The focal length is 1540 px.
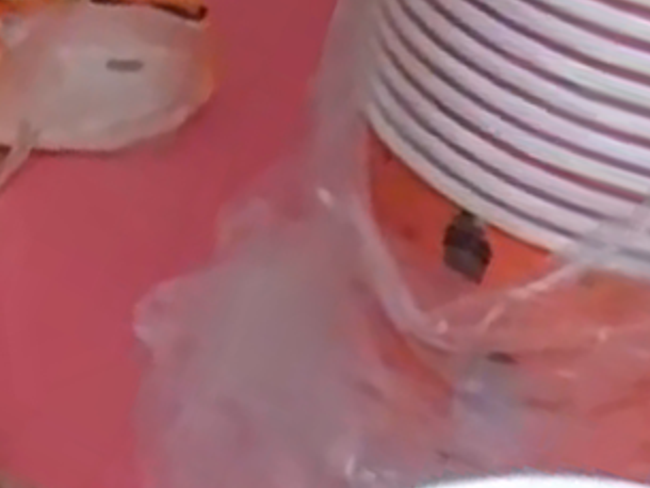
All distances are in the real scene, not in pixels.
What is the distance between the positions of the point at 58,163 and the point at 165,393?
0.145 metres

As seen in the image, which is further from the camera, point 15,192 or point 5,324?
point 15,192

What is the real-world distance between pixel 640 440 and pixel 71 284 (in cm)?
20.8

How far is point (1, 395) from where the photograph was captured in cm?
49.5

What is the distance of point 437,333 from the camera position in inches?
14.65

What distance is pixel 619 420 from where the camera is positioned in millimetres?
421

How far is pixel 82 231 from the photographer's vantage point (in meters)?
0.562

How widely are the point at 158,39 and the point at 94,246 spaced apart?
0.382ft

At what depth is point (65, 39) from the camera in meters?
0.621

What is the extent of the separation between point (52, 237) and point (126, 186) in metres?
0.039

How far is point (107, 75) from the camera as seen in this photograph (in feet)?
2.047

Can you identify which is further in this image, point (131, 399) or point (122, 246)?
point (122, 246)

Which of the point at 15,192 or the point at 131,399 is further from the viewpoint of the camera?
the point at 15,192

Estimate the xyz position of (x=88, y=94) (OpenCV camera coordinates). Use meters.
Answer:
(-0.095, -0.061, 0.619)

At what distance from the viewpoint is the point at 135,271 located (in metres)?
0.539

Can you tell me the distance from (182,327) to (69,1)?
179 mm

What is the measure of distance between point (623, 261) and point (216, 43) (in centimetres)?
31.3

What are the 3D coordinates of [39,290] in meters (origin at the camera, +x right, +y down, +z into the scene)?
(-0.100, 0.016, 0.536)

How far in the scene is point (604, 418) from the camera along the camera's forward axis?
42.1cm

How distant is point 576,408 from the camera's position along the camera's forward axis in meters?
0.418

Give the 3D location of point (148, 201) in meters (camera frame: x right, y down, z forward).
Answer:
(-0.066, -0.016, 0.573)
